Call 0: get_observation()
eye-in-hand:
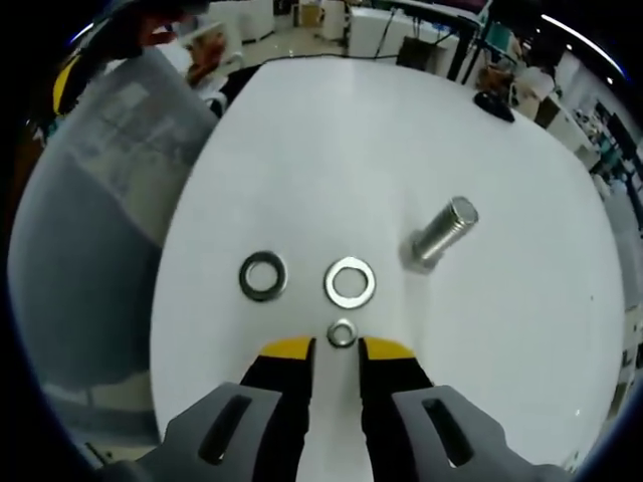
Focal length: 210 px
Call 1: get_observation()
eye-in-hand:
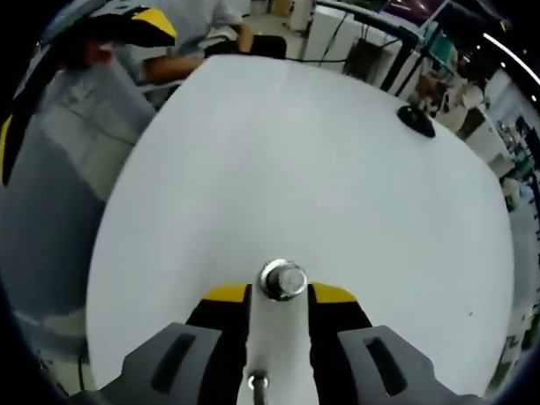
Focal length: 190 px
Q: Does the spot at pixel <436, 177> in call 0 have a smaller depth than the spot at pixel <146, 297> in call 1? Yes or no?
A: No
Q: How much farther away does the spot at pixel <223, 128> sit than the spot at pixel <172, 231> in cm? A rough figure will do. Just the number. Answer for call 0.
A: 5
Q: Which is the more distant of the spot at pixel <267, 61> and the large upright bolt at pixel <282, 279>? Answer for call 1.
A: spot at pixel <267, 61>
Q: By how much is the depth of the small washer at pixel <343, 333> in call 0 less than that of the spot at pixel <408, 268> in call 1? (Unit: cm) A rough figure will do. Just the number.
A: 4
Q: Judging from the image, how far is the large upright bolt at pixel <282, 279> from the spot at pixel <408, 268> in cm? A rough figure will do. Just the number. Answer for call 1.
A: 17
